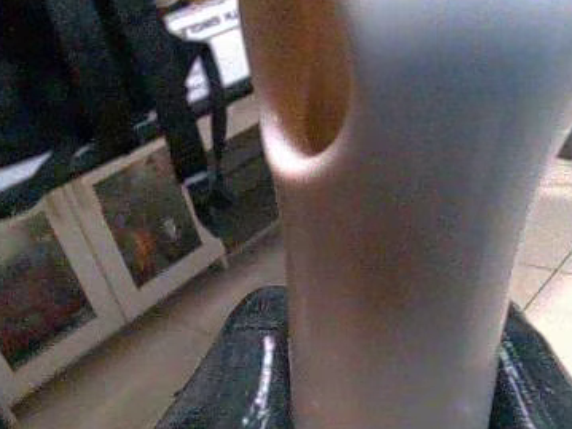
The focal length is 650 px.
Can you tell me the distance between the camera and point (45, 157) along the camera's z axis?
0.749m

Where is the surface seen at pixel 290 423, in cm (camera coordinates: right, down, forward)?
(0.0, 2.1, 6.3)

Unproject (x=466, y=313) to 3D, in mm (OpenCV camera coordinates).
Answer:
(15, 9, 55)

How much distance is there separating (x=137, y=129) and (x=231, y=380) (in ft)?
2.347

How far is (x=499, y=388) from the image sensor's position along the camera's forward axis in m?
0.062

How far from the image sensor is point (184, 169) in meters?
0.775

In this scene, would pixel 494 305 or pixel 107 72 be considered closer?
pixel 494 305

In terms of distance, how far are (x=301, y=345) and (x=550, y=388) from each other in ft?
0.081

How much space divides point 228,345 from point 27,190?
2.310 ft

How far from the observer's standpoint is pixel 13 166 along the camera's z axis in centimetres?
74.8

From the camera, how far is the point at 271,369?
6.5 centimetres

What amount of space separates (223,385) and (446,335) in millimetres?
23

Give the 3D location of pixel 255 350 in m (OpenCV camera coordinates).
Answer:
(-0.003, 0.014, 0.067)

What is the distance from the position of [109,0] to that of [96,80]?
0.276 feet

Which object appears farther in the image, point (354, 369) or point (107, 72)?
point (107, 72)

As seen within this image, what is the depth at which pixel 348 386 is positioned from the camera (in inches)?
2.35

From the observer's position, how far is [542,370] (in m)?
0.063

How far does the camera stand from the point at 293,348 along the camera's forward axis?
6.5 cm

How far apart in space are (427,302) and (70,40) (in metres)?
0.690

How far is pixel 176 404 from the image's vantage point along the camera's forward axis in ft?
0.210
